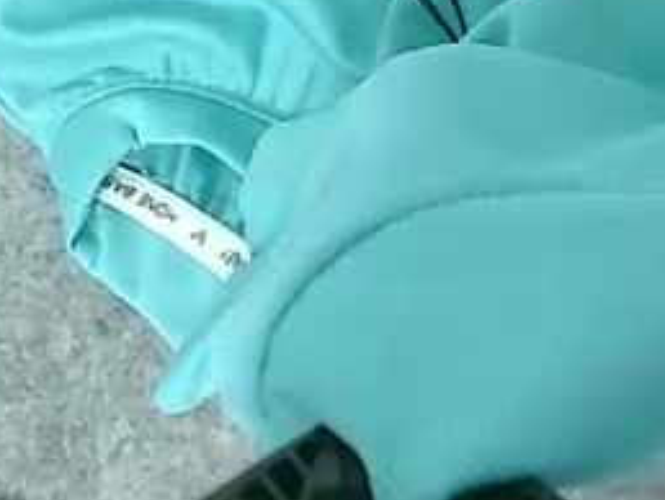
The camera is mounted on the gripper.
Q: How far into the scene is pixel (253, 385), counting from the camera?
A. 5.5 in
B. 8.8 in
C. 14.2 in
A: A
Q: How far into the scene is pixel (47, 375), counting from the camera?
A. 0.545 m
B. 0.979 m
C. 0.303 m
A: C
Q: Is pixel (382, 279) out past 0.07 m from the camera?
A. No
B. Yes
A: B
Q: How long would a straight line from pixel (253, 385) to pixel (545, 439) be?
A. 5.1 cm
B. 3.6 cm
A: B
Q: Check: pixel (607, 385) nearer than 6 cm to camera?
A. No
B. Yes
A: A
